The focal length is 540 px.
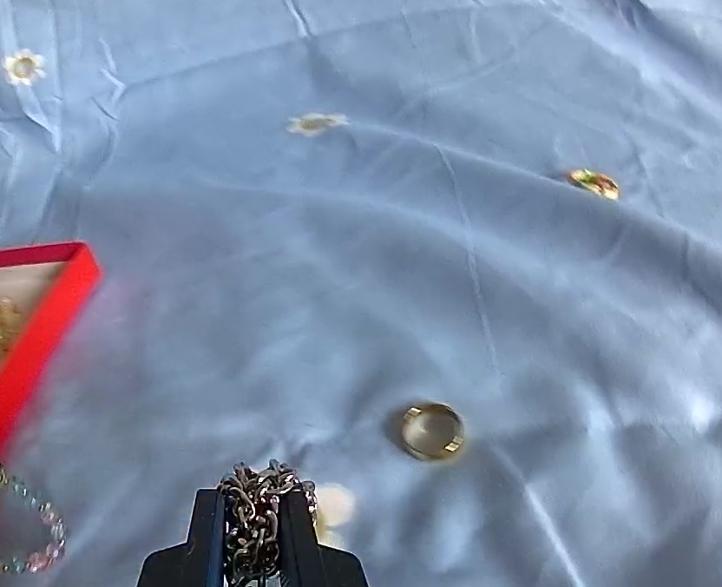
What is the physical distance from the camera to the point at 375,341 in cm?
23.5

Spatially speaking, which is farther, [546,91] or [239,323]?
[546,91]

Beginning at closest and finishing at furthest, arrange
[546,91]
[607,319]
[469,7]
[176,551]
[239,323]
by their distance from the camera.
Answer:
[176,551]
[607,319]
[239,323]
[546,91]
[469,7]

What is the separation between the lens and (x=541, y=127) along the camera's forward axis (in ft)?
1.15

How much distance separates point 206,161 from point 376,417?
0.27 m

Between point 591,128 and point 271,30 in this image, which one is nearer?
point 591,128

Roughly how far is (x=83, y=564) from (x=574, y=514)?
183mm

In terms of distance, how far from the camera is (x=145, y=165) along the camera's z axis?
0.41 metres

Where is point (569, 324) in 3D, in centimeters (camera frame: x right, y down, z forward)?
(9.0, 1.1, 21.6)

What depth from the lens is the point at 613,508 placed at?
15.8 centimetres

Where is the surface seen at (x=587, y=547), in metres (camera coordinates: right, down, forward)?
(0.078, 0.077, 0.149)

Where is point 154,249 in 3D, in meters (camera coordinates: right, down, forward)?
(-0.131, -0.030, 0.326)

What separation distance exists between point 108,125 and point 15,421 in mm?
339

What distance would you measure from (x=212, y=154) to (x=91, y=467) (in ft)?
0.88

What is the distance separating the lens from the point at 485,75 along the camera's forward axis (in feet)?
1.31

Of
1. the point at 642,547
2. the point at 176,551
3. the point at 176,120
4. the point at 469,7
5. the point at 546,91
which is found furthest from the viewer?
the point at 176,120

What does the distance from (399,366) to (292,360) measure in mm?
49

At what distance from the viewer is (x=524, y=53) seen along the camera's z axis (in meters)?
0.40

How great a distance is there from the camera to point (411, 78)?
0.41 m

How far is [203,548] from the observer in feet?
0.29

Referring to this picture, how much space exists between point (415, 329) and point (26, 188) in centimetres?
43.7

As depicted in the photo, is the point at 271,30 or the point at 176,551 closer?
the point at 176,551

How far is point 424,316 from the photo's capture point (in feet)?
0.78
